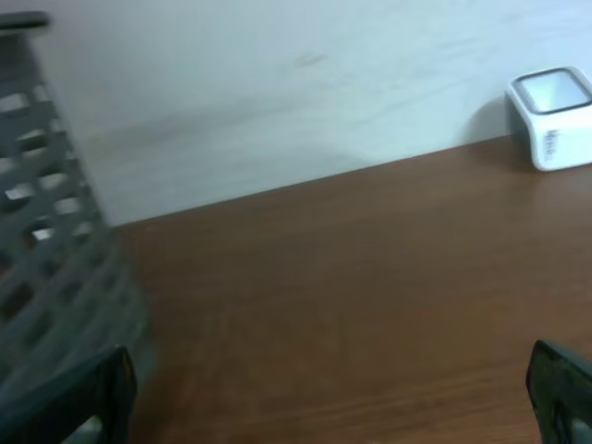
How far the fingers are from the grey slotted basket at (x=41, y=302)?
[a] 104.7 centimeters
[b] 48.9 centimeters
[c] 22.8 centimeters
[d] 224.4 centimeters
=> c
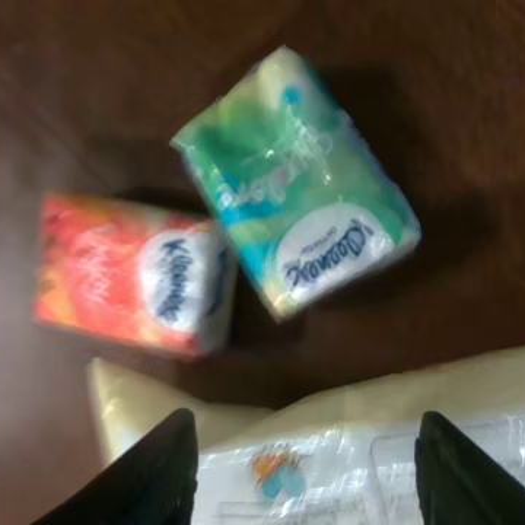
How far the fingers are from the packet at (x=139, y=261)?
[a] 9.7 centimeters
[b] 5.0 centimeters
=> a
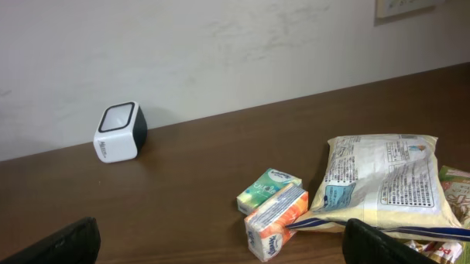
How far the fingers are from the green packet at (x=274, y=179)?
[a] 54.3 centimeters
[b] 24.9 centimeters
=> b
